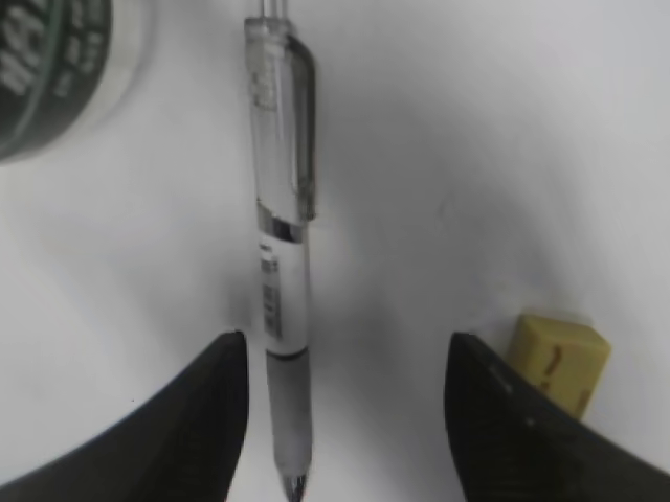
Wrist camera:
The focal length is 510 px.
In the wrist camera frame, the gripper points at the pen at column 280, row 63 by going up.
The arm's lateral step to align the jaws with the small yellow eraser at column 561, row 356 is 6 centimeters to the right.
